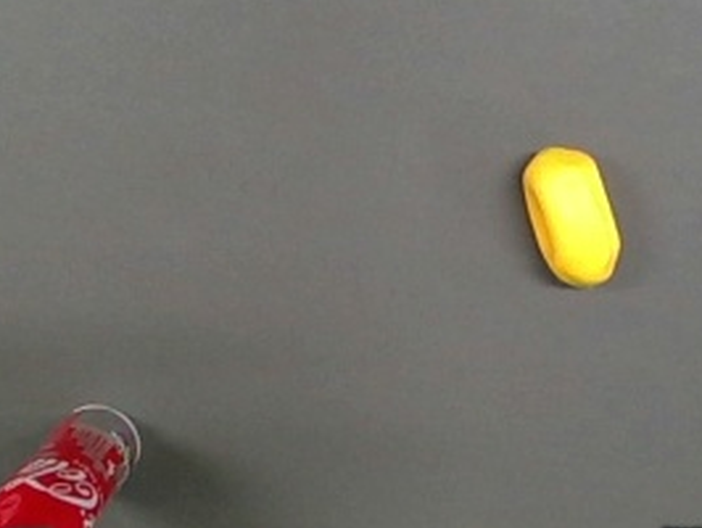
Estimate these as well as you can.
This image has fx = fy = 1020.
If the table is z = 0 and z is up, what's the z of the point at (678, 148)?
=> Its height is 0.000 m.
